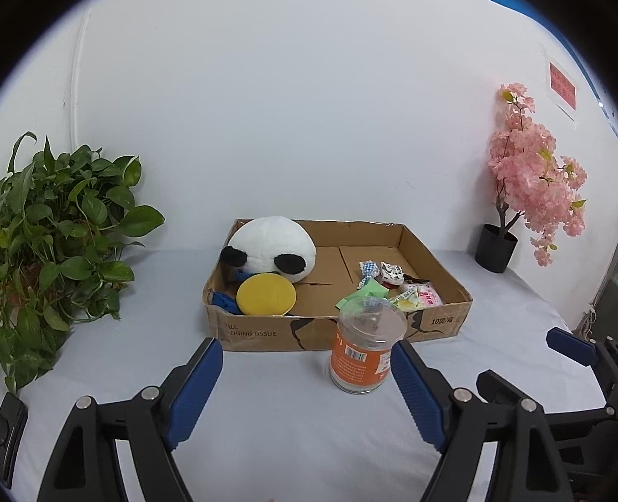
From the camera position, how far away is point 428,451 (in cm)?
20.7

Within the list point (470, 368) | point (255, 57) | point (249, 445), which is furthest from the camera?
point (255, 57)

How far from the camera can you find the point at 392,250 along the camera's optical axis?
64.7 cm

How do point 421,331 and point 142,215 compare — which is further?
point 142,215

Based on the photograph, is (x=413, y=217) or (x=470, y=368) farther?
(x=413, y=217)

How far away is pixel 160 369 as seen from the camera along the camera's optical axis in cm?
29.3

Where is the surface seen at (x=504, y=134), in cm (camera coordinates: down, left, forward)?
(-33.3, -53.2, 49.2)

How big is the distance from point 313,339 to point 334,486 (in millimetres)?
205

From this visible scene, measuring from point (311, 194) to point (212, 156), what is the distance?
252 millimetres

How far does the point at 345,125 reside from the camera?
1.741ft

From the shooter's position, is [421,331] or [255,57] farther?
[255,57]

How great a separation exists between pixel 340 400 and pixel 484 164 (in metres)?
0.700

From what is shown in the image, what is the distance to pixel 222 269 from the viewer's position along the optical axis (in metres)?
0.442

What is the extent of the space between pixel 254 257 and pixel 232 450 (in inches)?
11.89

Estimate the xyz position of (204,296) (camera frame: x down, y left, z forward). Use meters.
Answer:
(0.064, 0.149, 0.339)

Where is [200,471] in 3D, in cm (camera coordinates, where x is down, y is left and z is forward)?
(23.2, 11.6, 17.6)

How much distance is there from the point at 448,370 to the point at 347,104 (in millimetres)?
562

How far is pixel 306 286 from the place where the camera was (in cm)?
49.8

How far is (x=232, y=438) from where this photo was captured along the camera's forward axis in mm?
222

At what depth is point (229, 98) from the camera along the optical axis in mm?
481

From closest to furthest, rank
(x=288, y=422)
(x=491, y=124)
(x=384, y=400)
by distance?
(x=288, y=422), (x=384, y=400), (x=491, y=124)

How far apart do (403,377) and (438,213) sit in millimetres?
653

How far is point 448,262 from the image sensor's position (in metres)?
0.632
